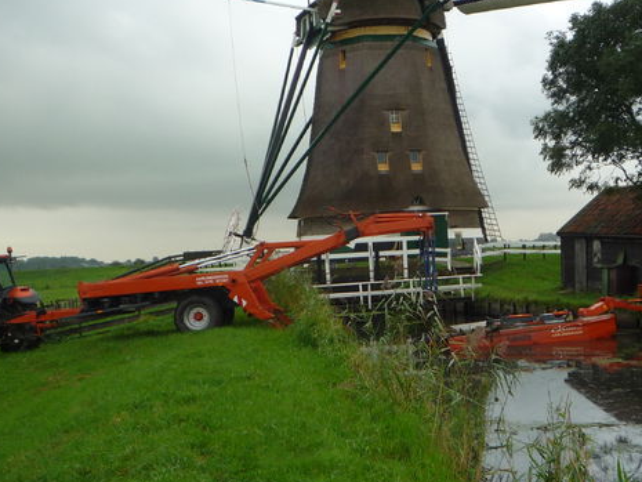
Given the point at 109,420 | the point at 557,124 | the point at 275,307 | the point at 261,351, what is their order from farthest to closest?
the point at 557,124
the point at 275,307
the point at 261,351
the point at 109,420

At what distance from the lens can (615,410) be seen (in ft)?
38.1

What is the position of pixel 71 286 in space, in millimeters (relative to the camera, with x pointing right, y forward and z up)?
(-13719, 40746, -2521)

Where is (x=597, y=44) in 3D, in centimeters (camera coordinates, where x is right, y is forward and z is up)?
(841, 2114, 597)

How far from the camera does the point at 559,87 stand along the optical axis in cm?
2245

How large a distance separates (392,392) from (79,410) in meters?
3.83

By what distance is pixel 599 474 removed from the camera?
822 cm

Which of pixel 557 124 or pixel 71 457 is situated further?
pixel 557 124

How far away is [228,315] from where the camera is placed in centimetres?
1570

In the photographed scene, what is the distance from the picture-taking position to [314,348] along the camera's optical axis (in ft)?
40.3

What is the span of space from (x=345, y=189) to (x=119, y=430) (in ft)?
61.7

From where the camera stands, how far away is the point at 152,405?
8584 millimetres

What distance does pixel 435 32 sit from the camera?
27.2 meters

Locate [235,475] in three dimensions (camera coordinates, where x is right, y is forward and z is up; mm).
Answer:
(-724, 6202, -2012)

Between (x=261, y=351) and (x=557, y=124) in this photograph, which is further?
(x=557, y=124)

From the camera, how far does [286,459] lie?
6497mm

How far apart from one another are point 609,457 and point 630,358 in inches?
308

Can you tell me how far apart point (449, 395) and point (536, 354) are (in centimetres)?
826

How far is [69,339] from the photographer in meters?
16.3

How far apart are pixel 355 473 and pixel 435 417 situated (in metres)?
1.85

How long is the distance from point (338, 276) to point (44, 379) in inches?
509

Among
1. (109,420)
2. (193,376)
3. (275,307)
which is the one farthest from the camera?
(275,307)
